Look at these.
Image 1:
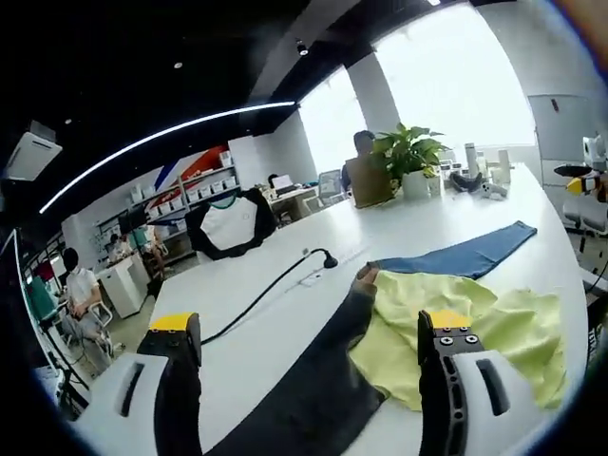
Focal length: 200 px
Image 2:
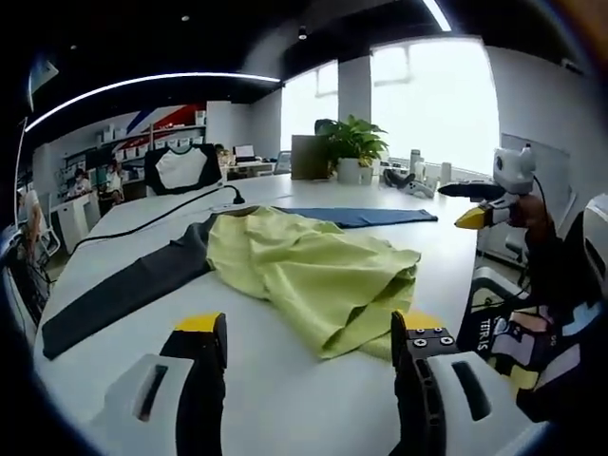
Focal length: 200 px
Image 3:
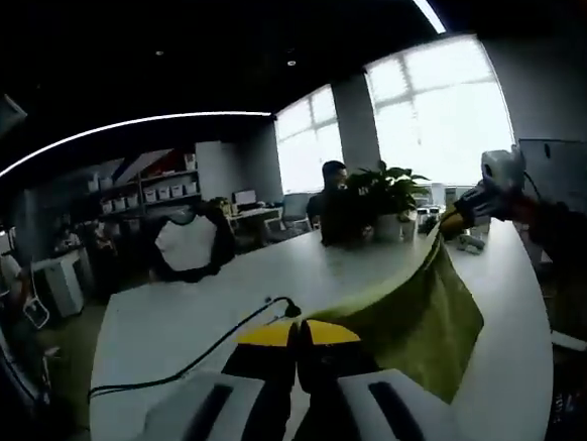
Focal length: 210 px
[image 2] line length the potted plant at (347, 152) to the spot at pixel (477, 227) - 84.0 cm.
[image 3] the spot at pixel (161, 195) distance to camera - 403.9 cm.
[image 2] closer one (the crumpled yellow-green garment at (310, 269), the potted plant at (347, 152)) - The crumpled yellow-green garment.
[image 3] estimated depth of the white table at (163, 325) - 43.8 cm.
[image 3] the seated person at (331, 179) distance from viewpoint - 165.0 cm.
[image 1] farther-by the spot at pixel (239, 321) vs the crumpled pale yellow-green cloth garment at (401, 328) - 13.3 cm.
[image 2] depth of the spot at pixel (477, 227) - 20.7 cm.
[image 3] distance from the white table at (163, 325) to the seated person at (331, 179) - 150.5 cm.
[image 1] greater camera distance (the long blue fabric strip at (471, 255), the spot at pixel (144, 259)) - The spot at pixel (144, 259).
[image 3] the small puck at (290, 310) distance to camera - 46.3 cm.
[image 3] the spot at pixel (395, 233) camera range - 87.8 cm.
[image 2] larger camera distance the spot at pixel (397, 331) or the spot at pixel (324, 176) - The spot at pixel (324, 176).
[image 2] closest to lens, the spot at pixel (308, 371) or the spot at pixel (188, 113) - The spot at pixel (308, 371).
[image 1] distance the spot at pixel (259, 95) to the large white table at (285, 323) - 398.0 cm.
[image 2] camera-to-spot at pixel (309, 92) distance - 324.4 cm.
